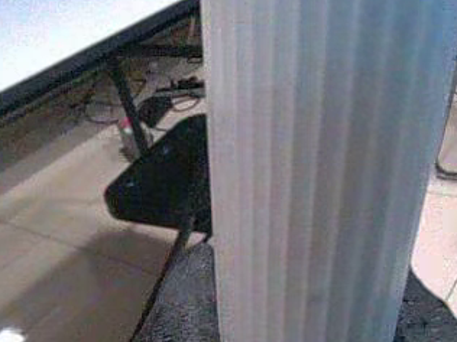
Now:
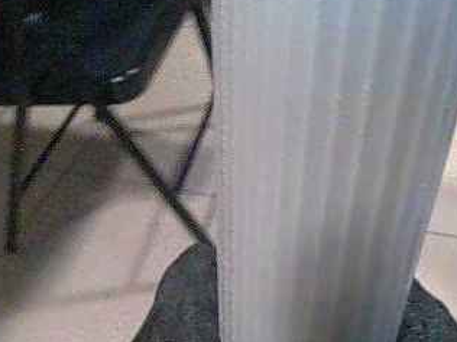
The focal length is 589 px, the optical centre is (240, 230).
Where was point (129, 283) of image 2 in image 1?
out of view
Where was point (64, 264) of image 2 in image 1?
out of view
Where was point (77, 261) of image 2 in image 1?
out of view
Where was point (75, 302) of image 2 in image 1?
out of view
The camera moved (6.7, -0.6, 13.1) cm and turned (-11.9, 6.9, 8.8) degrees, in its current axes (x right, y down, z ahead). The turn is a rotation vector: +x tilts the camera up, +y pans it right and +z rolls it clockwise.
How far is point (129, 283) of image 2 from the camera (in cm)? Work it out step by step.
Match in image 1: out of view, so can't triangulate
Estimated depth ≈ 93.3 cm
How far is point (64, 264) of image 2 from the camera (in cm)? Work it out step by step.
Match in image 1: out of view, so can't triangulate
Estimated depth ≈ 98.8 cm
